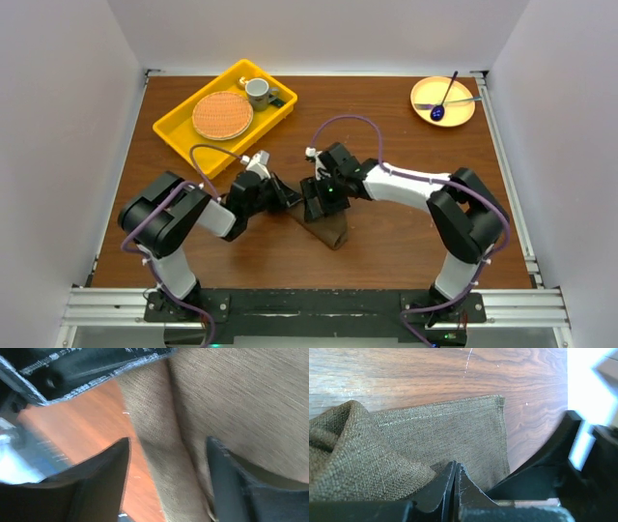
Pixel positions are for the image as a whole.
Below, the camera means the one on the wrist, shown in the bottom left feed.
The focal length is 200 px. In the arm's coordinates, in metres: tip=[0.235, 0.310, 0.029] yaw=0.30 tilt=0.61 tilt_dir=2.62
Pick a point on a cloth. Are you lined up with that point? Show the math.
Cloth: at (165, 460)
Spot straight below the gripper: (167, 441)
Error right in the picture ≈ -0.001 m
Error up in the picture ≈ -0.017 m
Picture right, in the arm's axes = (cos(yaw), sin(yaw)) = (cos(0.30), sin(0.30)) = (0.955, 0.296)
Picture up, in the arm's axes = (-sin(yaw), cos(yaw)) = (-0.296, 0.955)
Move = error right · picture right + error up · picture up = -0.001 · (0.955, 0.296) + (-0.017) · (-0.296, 0.955) = (0.004, -0.017) m
Target = tip + move = (0.235, 0.310) + (0.004, -0.017) = (0.239, 0.293) m
Distance to move = √(0.004² + (-0.017)²) = 0.017 m
Lined up (within 0.02 m)? 0.017 < 0.02, so yes
